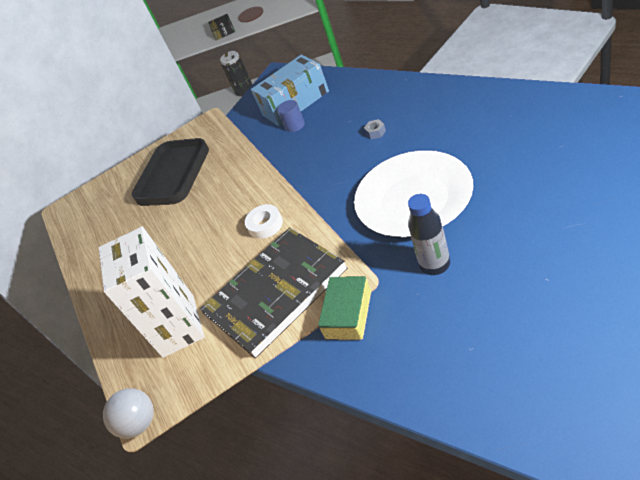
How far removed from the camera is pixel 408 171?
1073mm

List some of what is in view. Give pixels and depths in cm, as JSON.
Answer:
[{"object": "bottle", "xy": [427, 235], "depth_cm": 86.2}, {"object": "box", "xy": [290, 86], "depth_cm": 125.0}]

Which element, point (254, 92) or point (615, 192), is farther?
point (254, 92)

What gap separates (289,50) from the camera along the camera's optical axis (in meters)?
3.132

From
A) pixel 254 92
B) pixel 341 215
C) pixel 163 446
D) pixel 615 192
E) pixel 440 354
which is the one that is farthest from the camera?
pixel 163 446

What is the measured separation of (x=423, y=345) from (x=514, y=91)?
1.771 ft

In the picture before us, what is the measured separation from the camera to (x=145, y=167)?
128.8cm

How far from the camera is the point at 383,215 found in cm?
102.6

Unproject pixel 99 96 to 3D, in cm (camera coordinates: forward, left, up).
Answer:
(149.0, 51.5, 33.5)

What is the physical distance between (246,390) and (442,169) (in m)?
1.100

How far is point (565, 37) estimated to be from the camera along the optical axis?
5.918 ft

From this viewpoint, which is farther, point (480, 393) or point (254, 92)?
point (254, 92)

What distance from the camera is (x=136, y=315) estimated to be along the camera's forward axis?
2.939 feet

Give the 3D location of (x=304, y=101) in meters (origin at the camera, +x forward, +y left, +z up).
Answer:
(1.287, 0.031, 0.279)

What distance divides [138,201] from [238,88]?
1216 millimetres

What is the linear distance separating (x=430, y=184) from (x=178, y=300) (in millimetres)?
441

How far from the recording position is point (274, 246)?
1.031 metres

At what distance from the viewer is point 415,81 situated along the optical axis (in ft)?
4.093
